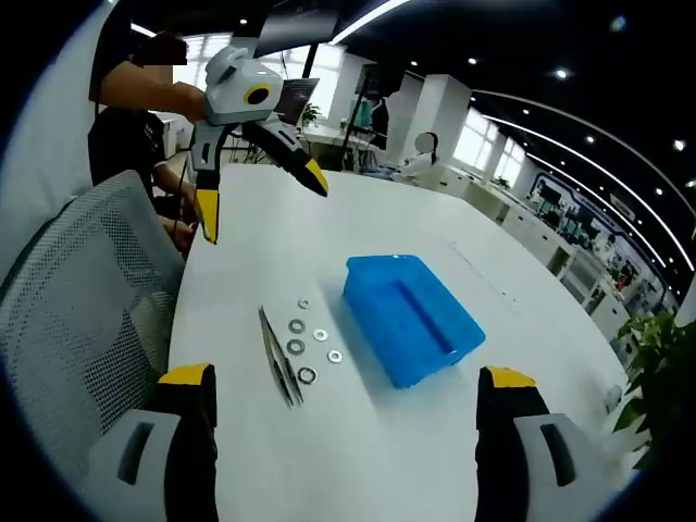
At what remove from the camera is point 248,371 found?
0.617 feet

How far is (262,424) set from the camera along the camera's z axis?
0.152m

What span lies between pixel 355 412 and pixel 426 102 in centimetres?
476.0

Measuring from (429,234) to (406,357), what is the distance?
43.7 cm

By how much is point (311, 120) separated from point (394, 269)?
10.375 ft

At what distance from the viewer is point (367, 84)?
1.560 m

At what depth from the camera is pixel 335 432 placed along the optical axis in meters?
0.164

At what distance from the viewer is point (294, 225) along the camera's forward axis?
426mm

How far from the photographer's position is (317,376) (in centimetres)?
20.7

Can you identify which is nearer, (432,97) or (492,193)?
(492,193)

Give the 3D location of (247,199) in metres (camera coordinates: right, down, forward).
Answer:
(-0.234, -0.151, 0.470)

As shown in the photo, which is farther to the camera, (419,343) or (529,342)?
(529,342)

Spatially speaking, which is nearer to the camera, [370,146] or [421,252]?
[421,252]

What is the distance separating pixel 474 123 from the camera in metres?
4.005

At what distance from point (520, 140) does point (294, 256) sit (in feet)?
23.054

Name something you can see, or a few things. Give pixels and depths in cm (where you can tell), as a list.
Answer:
- grey mesh chair (82, 315)
- blue rectangular container (412, 315): 30.9 cm

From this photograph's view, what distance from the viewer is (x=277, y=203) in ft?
1.596

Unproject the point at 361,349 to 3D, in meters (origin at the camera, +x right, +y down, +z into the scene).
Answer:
(0.013, 0.095, 0.248)
